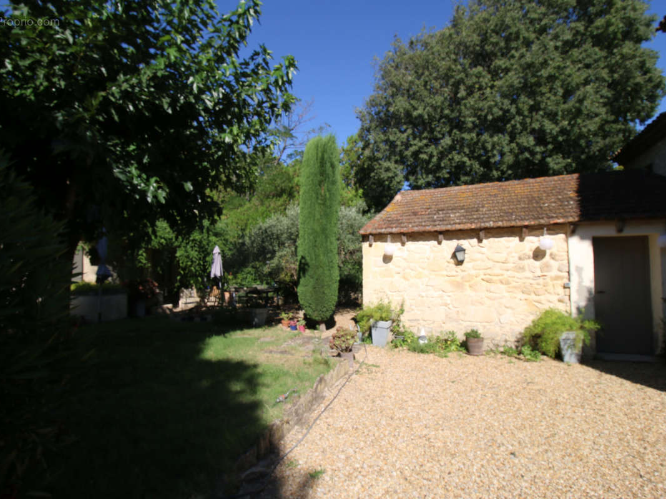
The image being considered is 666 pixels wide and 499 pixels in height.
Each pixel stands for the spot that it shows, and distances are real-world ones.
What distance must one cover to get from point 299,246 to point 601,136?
12596 mm

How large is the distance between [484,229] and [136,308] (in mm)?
10152

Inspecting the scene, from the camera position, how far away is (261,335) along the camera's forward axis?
8.29m

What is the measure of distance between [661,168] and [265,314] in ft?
35.1

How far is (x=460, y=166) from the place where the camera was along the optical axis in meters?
15.0

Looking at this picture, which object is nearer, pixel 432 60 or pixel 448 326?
pixel 448 326

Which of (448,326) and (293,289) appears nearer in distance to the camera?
(448,326)

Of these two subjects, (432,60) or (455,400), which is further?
(432,60)

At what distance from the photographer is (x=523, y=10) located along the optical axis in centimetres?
1489

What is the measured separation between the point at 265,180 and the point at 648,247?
48.7 ft

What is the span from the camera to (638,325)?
24.9ft

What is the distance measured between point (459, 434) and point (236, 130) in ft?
17.2

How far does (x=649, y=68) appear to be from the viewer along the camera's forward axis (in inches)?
555

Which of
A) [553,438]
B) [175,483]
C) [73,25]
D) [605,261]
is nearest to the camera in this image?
[175,483]

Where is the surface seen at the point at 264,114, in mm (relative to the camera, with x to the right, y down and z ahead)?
(-1323, -2588, 6952)

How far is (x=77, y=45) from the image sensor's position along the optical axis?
4.49 m

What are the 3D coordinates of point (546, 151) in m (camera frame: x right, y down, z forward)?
(7.93, -3.66, 13.76)

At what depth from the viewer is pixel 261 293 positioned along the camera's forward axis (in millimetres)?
12253

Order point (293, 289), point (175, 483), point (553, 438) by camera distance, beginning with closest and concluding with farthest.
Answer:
1. point (175, 483)
2. point (553, 438)
3. point (293, 289)

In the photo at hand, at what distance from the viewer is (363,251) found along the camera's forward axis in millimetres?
8792

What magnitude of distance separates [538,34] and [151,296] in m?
17.6

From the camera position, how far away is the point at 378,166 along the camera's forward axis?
16.1 m

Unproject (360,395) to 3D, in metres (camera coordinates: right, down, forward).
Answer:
(0.37, 2.01, 5.04)
